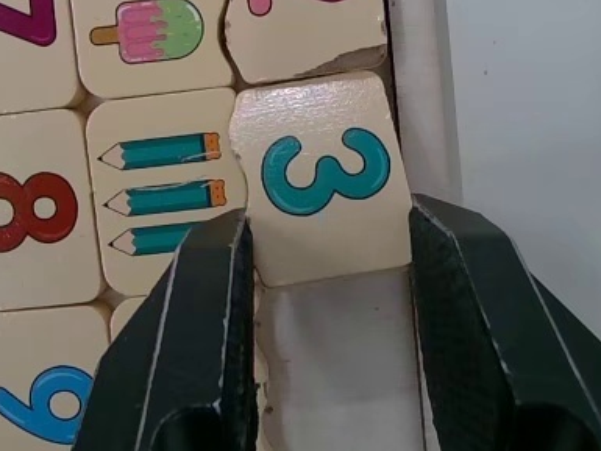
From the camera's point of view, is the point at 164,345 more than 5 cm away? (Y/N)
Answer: Y
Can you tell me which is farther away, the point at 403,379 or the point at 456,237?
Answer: the point at 403,379
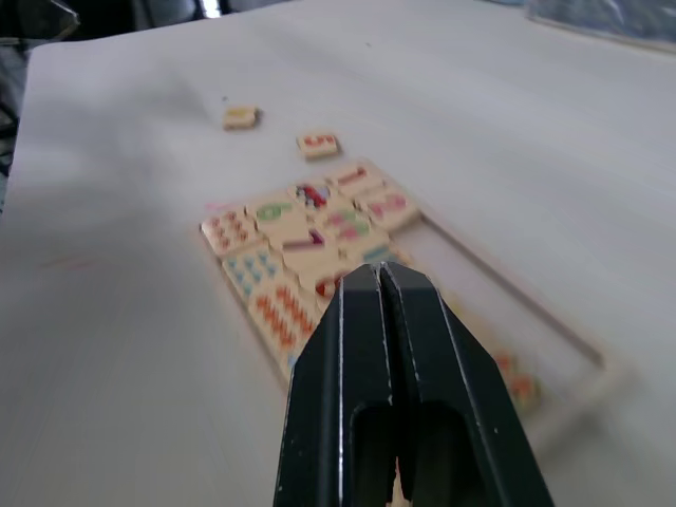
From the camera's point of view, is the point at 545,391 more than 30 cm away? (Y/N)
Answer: N
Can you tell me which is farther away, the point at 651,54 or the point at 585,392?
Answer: the point at 651,54
